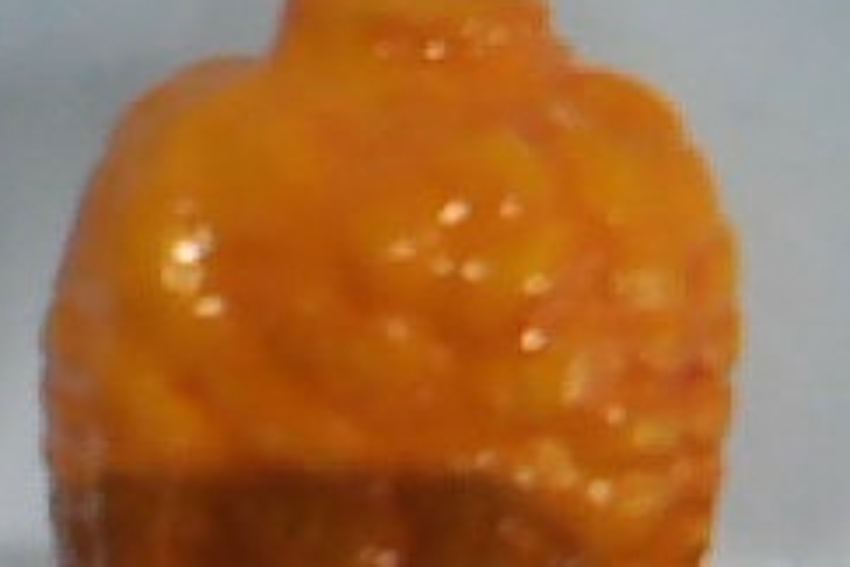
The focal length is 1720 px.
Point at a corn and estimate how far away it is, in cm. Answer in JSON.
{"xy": [393, 330], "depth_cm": 9.8}
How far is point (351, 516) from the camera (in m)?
0.101
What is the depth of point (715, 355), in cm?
10.6
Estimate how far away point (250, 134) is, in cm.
10.2
